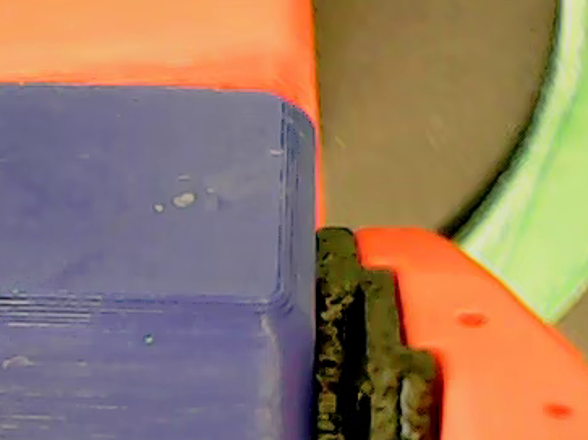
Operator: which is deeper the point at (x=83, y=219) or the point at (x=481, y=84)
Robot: The point at (x=481, y=84).
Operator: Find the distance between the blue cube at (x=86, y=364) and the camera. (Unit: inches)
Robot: Around 4.1 in.
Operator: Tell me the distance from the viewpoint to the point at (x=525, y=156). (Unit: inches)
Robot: Roughly 7.4 in from the viewpoint.
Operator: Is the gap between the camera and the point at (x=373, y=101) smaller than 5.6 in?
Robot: No
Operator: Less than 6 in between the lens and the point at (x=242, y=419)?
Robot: Yes
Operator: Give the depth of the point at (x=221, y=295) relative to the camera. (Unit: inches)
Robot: I'd say 4.1 in.
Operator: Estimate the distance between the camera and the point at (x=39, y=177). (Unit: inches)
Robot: Its depth is about 4.5 in.
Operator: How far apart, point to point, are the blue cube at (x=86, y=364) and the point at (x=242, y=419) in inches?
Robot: 0.6 in
